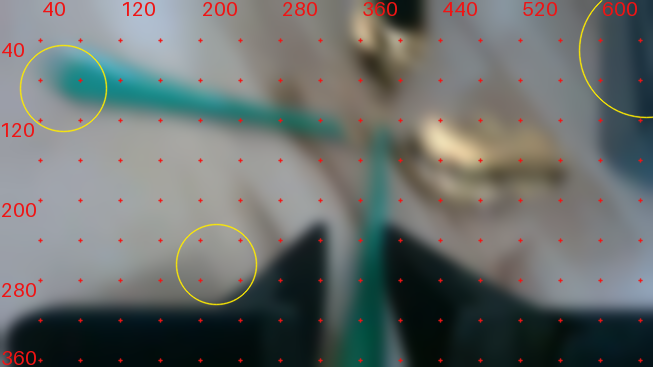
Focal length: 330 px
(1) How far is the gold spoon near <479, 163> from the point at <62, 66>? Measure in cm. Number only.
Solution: 17.2
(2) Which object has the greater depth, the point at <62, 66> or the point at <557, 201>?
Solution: point at <557, 201>
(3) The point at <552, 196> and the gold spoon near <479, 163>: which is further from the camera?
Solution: point at <552, 196>
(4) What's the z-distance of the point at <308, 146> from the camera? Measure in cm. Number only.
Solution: 14.2
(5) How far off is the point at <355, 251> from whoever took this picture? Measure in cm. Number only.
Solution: 12.8
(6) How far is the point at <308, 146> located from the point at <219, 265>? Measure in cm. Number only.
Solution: 6.0
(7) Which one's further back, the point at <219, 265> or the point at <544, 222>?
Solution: point at <544, 222>
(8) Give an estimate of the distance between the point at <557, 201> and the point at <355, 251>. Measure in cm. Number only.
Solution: 11.0
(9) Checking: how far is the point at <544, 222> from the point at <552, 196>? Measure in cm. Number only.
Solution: 1.6
